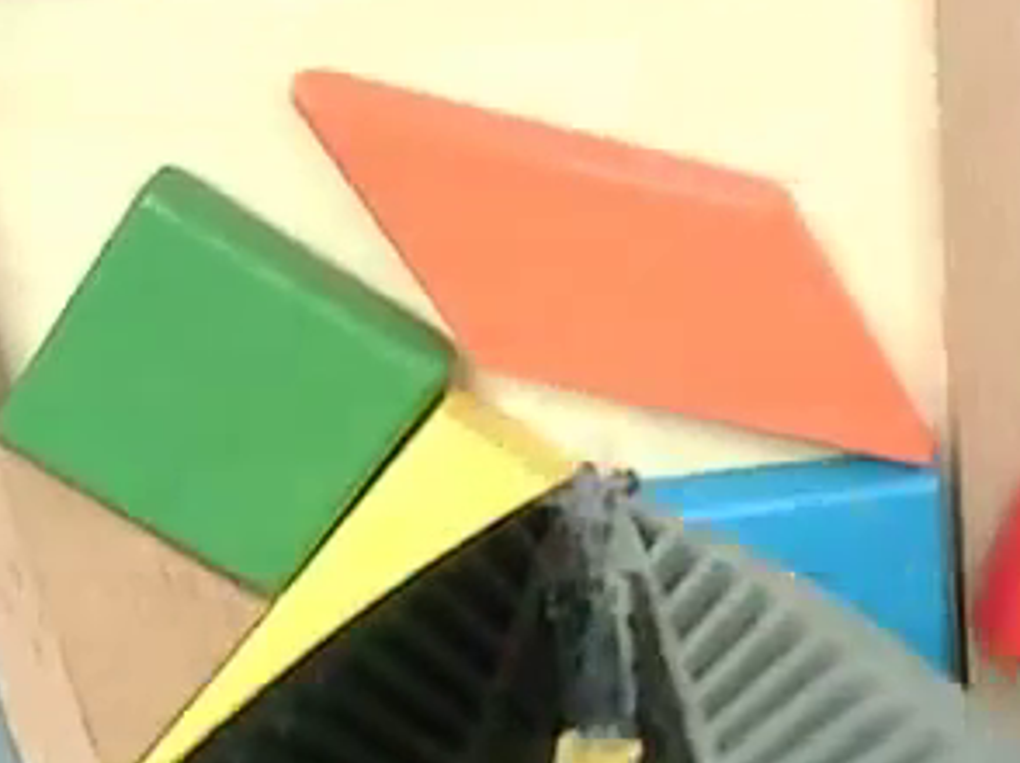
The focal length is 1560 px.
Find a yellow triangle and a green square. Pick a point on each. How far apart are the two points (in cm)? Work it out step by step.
Yellow triangle: pixel (470, 466), depth ≈ 16.4 cm
Green square: pixel (223, 383), depth ≈ 16.1 cm
Difference in the image plane ≈ 2.6 cm
Depth difference = 16.4 - 16.1 = 0.3 cm
Distance = √(difference in the image plane² + depth difference²) = √(2.6² + 0.3²) = 2.6 cm
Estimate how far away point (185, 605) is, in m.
0.174
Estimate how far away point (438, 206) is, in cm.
15.3
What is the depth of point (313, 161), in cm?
15.8
